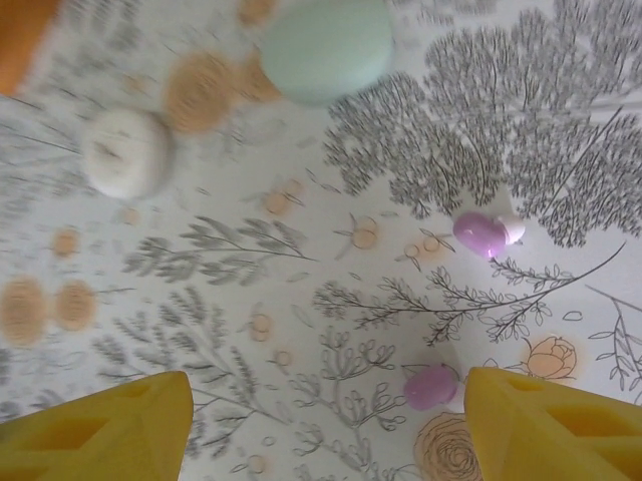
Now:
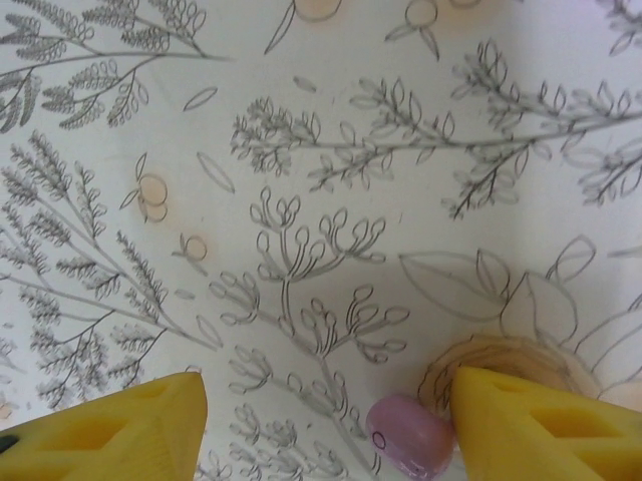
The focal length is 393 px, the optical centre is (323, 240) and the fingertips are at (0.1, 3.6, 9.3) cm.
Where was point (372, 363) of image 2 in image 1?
[386, 431]
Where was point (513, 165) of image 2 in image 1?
[456, 322]
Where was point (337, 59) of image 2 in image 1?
[372, 266]
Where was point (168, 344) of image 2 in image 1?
[253, 421]
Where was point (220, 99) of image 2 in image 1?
[309, 279]
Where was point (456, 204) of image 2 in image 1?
[430, 339]
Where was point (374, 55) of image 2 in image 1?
[389, 267]
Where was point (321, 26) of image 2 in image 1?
[364, 251]
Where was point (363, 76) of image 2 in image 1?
[384, 275]
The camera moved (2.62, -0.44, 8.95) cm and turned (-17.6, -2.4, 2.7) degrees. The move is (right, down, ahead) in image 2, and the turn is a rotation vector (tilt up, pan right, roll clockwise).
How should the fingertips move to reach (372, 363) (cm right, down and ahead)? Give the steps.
Match in image 1: (386, 431)
Lens distortion: small
With the camera's turn undone = (386, 431) rotated by (17.6, 2.4, -2.7) degrees = (402, 295)
Shift in y = 295 - 363 = -68 px
Pixels from centre = 295 - 240 = 55 px
Depth = (focal length * move down - pixels from centre * move ahead) / shift = (393 * (-0.44) - 55 * 8.95) / (-68) = (-172.92 - 492.25) / (-68) = -665.17 / (-68) = 9.8 cm
Right of the camera = (x - centre x) * depth / focal length = (372 - 323) * 9.8 / 393 = 1.2 cm
Down from the camera = (y - centre y) * depth / focal length = (363 - 240) * 9.8 / 393 = 3.1 cm
From the fingertips = (right, down, depth) - fingertips = (1.2, 3.1, 9.8) - (0.1, 3.6, 9.3) = (1.1, -0.5, 0.5) cm
Between the fingers? maybe
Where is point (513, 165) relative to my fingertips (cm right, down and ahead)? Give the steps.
Match in image 1: (456, 322)
Lens distortion: small
With the camera's turn undone = (456, 322) rotated by (17.6, 2.4, -2.7) degrees = (474, 194)
Shift in x = 474 - 513 = -39 px
Pixels from centre = 474 - 323 = 151 px
Depth = (focal length * move right - pixels from centre * move ahead) / shift = (393 * 2.62 - 151 * 8.95) / (-39) = (1029.66 - 1351.45) / (-39) = -321.79 / (-39) = 8.3 cm
Right of the camera = (x - centre x) * depth / focal length = (513 - 323) * 8.3 / 393 = 4.0 cm
Down from the camera = (y - centre y) * depth / focal length = (165 - 240) * 8.3 / 393 = -1.6 cm
From the fingertips = (right, down, depth) - fingertips = (4.0, -1.6, 8.3) - (0.1, 3.6, 9.3) = (3.9, -5.2, -1.0) cm
Between the fingers? no
